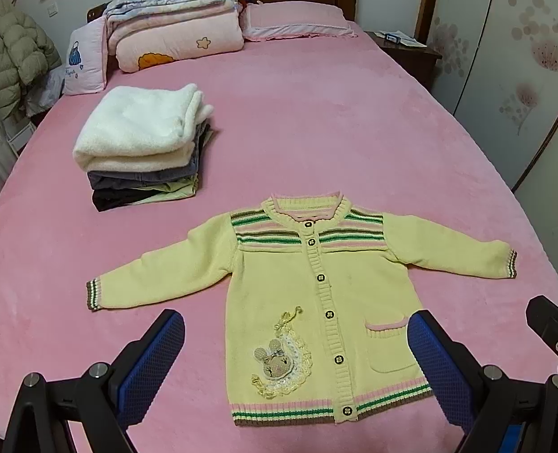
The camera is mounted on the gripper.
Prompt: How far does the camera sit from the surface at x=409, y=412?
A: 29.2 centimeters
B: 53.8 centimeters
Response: A: 29.2 centimeters

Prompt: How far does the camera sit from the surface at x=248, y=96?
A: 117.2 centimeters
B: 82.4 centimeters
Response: B: 82.4 centimeters

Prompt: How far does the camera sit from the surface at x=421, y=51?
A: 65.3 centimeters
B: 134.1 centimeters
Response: B: 134.1 centimeters

